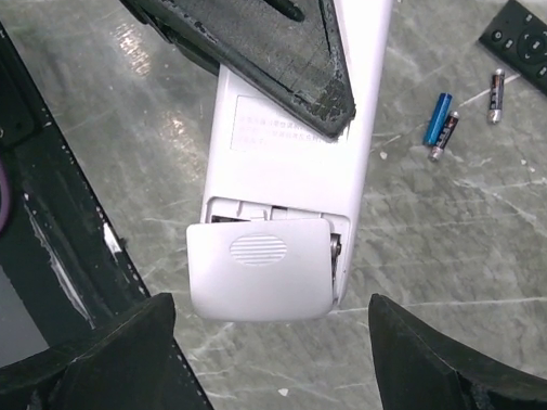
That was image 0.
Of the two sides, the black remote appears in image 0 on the right.
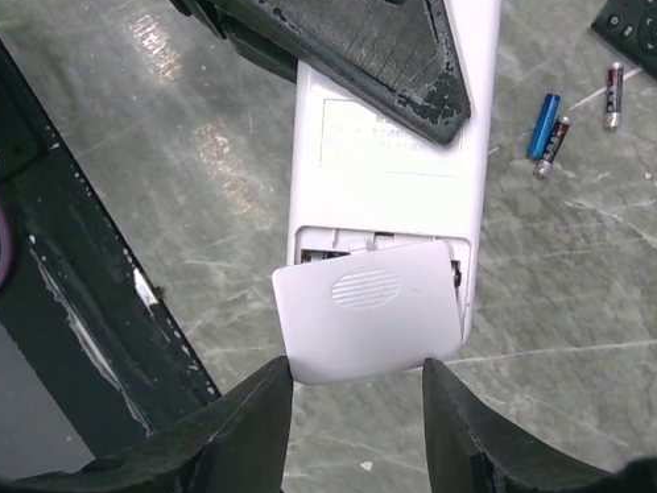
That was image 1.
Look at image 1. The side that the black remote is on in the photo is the right.
